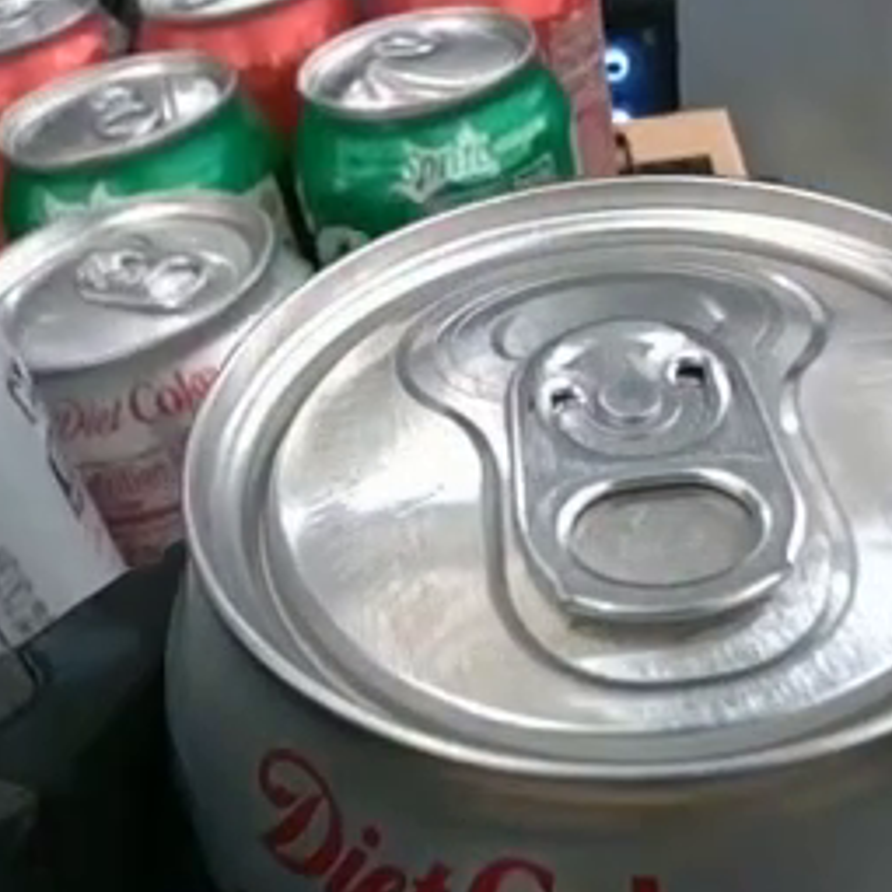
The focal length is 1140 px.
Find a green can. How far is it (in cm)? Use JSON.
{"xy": [435, 120], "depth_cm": 23.2}
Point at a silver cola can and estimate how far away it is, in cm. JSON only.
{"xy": [669, 669], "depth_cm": 6.0}
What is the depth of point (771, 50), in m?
3.04
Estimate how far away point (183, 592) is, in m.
0.08
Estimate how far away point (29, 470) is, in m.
0.12
